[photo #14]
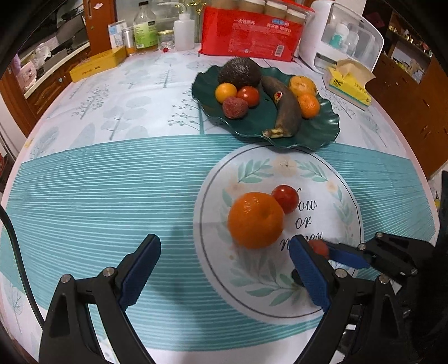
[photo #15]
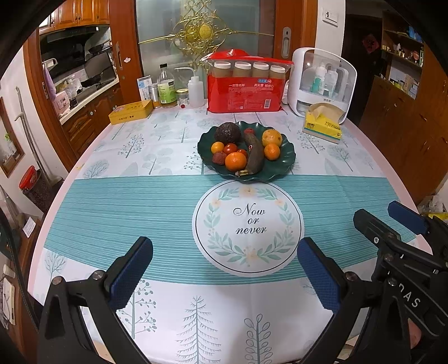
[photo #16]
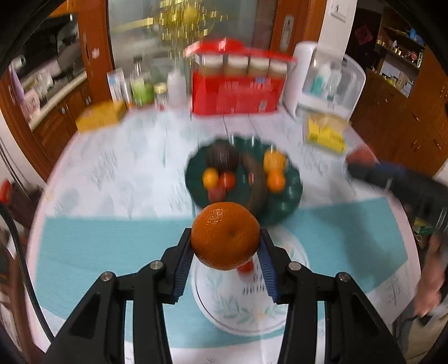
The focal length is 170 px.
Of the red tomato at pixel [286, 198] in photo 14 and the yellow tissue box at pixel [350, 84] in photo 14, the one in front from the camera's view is the red tomato.
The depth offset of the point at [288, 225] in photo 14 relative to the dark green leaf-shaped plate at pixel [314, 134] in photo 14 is -2.1 in.
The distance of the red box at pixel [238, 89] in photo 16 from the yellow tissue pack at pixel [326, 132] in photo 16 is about 10.9 in.
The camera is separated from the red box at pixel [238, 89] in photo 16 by 16.4 in.
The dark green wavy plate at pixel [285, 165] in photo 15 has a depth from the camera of 14.6 in.
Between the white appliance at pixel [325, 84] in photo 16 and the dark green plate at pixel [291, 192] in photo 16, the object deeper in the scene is the white appliance.
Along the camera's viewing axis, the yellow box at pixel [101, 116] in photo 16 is 16.4 in out.
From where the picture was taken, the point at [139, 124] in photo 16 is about 18.0 in away.
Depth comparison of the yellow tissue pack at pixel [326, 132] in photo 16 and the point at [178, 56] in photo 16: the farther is the point at [178, 56] in photo 16.
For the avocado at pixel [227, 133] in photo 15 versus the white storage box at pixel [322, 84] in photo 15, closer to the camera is the avocado.
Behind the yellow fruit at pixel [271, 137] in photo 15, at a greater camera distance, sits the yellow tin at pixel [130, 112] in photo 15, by 6.6 in.
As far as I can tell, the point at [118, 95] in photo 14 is 9.5 in from the camera.
